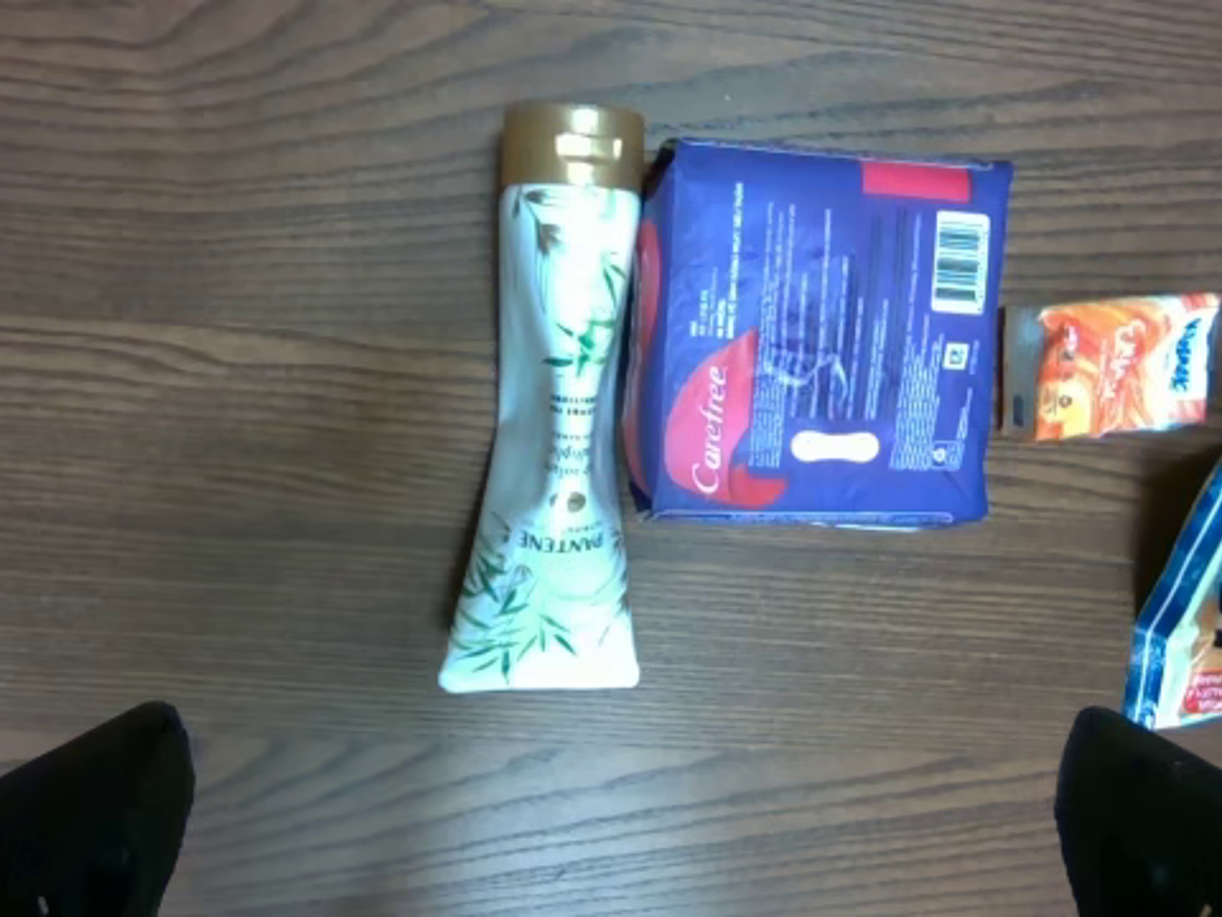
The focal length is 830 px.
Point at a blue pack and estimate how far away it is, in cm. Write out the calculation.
Position in the image: (810, 355)
Endpoints: (800, 520), (826, 154)
Apparent span = √((826 - 800)² + (520 - 154)²) = 367 px
Actual span ≈ 11.9 cm
Distance = focal length × actual span / apparent span = 830 × 11.9 / 367 = 26.9 cm
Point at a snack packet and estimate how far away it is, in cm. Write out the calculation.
Position in the image: (1106, 365)
Endpoints: (1105, 302), (1117, 429)
Apparent span = √((1117 - 1105)² + (429 - 302)²) = 128 px
Actual span ≈ 4.8 cm
Distance = focal length × actual span / apparent span = 830 × 4.8 / 128 = 31.1 cm
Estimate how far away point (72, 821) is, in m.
0.07
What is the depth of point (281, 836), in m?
0.34
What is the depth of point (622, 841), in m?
0.35
